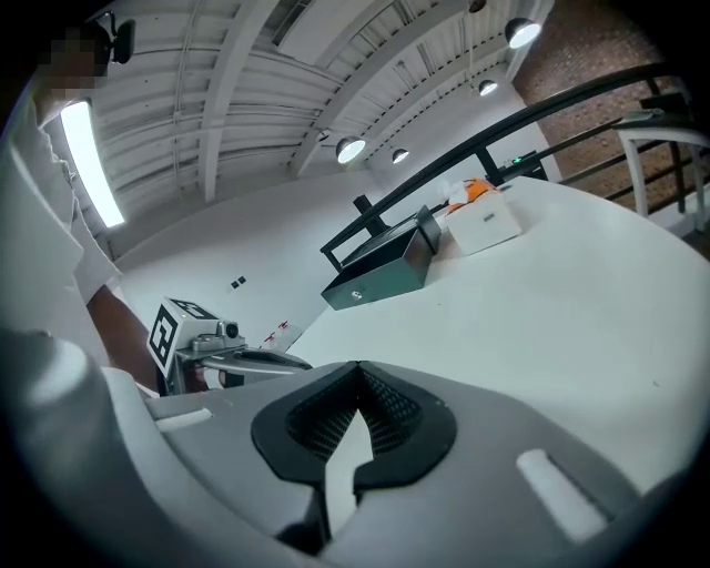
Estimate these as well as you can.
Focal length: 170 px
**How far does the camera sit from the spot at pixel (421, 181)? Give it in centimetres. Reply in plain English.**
Measured from the camera, the spot at pixel (421, 181) is 87.7 cm away.

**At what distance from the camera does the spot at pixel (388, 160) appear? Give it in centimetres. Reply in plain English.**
The z-distance from the camera to the spot at pixel (388, 160) is 454.2 cm.

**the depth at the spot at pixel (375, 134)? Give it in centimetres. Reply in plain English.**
From the viewpoint of this photo, the spot at pixel (375, 134) is 343.3 cm away.

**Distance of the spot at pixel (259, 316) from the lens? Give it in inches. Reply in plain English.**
From the lens, the spot at pixel (259, 316) is about 89.1 in away.

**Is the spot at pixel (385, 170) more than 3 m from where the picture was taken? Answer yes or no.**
yes

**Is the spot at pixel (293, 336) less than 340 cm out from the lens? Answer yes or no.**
yes

